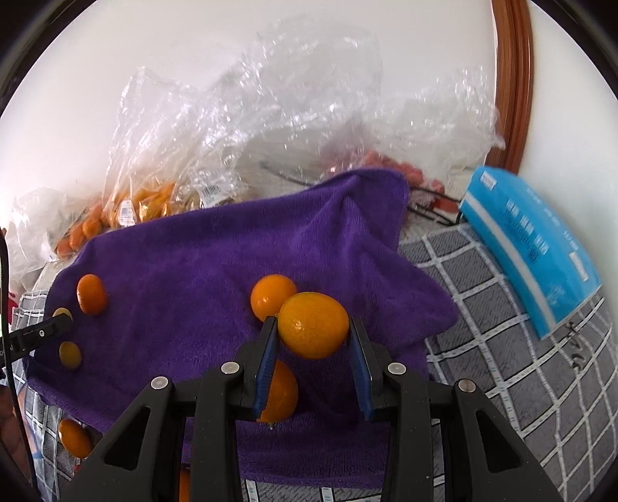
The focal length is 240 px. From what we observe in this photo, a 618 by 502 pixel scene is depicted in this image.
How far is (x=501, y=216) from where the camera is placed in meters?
0.152

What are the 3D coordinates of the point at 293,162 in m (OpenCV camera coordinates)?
(-0.020, -0.101, 0.223)

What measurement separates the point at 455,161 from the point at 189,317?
0.365 meters

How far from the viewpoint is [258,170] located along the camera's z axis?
0.739ft

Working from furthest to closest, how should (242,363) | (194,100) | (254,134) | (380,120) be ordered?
(380,120), (194,100), (254,134), (242,363)

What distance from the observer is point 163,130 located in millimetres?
233

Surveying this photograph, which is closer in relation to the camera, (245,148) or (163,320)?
(163,320)

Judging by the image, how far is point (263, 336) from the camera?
94 mm

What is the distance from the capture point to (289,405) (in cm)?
10.1

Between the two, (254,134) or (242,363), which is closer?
(242,363)

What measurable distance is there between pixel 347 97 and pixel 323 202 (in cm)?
9.6

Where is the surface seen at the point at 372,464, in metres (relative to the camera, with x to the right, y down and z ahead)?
(0.028, 0.094, 0.079)

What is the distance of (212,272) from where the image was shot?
189 millimetres

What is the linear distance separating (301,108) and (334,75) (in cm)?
4.2

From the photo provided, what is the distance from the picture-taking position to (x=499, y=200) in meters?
0.151

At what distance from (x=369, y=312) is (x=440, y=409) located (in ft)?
0.237

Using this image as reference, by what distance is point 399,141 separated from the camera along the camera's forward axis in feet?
0.847
